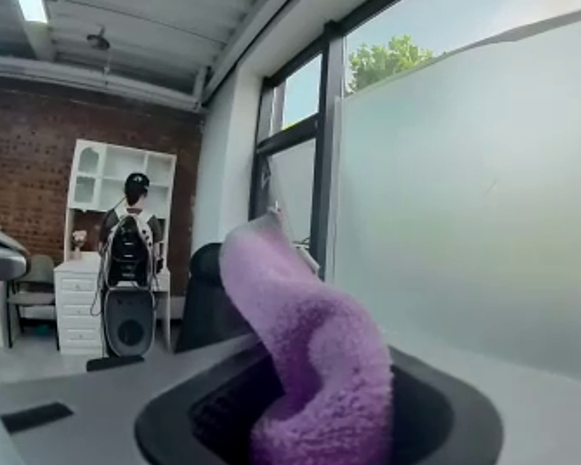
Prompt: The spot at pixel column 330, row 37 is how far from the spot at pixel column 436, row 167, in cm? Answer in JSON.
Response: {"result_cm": 115.2}

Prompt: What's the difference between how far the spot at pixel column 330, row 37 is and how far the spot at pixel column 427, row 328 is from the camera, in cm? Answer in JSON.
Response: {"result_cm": 43.5}

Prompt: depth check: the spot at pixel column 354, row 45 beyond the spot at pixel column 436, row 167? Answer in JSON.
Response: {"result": true}

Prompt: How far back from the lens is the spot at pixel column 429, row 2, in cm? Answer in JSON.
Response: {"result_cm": 88.4}

